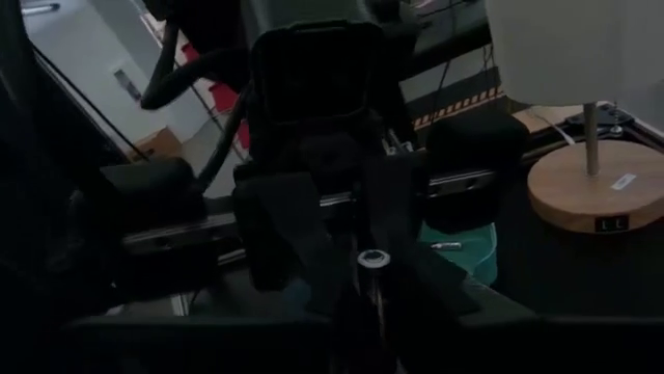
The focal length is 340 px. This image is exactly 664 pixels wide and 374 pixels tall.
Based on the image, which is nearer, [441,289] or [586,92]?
[441,289]

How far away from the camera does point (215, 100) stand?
2.642 metres

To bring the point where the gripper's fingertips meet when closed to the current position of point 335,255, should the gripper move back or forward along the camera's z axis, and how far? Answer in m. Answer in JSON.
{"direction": "back", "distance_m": 0.023}

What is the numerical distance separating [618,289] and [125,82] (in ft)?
14.660

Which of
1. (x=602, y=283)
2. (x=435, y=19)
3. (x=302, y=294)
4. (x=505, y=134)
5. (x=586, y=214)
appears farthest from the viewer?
(x=435, y=19)

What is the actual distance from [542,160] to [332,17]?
0.434 m

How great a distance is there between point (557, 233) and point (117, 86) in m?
4.403

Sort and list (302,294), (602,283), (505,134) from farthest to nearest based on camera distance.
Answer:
1. (602,283)
2. (505,134)
3. (302,294)

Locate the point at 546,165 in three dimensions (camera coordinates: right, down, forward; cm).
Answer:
(27.7, -3.0, 43.9)

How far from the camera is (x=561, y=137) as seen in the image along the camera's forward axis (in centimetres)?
49.8

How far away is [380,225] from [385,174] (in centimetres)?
2.2

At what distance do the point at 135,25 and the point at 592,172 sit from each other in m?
4.345

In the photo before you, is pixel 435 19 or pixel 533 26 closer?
pixel 533 26

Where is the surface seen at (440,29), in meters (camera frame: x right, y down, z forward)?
(0.242, -0.365, 0.770)

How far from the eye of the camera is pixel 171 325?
1.43 inches

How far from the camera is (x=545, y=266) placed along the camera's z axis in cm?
36.9

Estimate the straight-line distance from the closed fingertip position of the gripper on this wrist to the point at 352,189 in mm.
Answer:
41

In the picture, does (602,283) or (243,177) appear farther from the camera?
(602,283)

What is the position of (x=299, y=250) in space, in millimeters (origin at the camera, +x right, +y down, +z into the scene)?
(-12, 21, 113)

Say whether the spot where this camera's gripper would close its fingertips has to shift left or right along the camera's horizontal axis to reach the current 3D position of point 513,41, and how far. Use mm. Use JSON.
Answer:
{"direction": "right", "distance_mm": 150}

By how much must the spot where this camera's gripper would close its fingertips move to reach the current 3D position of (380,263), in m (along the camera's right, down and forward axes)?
(0.001, 0.001, -0.019)

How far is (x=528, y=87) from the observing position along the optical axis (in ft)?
1.027

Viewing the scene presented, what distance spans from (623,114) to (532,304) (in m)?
0.329

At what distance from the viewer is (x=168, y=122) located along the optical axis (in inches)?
157.61

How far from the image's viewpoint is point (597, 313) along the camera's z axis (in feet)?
1.022

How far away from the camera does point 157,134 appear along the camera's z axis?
398.6cm

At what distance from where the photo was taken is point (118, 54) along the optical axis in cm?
361.1
